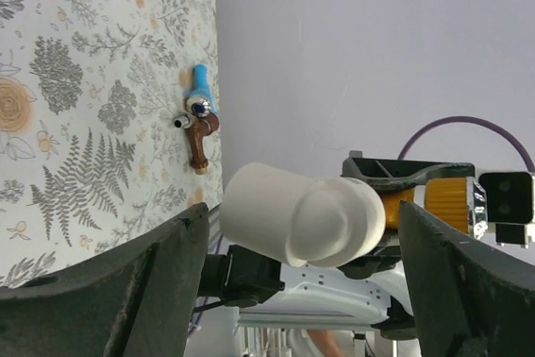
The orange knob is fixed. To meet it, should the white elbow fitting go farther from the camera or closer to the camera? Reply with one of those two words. farther
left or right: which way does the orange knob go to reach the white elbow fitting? left
